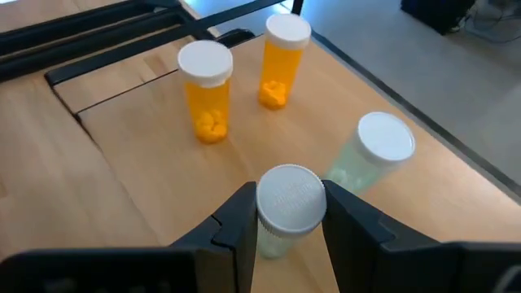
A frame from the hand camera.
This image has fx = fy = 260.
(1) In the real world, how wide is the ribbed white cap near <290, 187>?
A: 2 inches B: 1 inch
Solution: B
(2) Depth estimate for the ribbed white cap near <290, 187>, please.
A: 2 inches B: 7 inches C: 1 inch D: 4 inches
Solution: D
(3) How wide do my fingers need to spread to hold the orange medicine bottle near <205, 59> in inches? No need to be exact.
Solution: 1 inch
